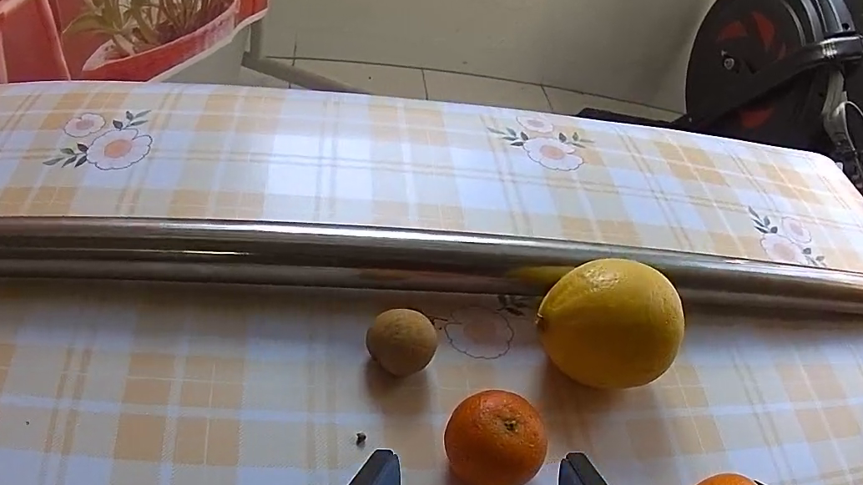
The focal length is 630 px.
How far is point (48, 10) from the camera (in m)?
0.57
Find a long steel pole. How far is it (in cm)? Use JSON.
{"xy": [238, 253], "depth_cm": 25.0}
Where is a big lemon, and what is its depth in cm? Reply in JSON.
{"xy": [611, 324], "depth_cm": 24.7}
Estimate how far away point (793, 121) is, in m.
1.00
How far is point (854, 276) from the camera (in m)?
0.34
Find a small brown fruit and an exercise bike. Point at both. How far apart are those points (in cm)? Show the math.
Small brown fruit: pixel (402, 341), depth ≈ 24.5 cm
Exercise bike: pixel (780, 55), depth ≈ 102.0 cm
Difference across the image ≈ 79.9 cm
Depth difference = 102.0 - 24.5 = 77.5 cm
Straight-line distance = sqrt(difference across the image^2 + depth difference^2) = sqrt(79.9^2 + 77.5^2) = 111.3 cm
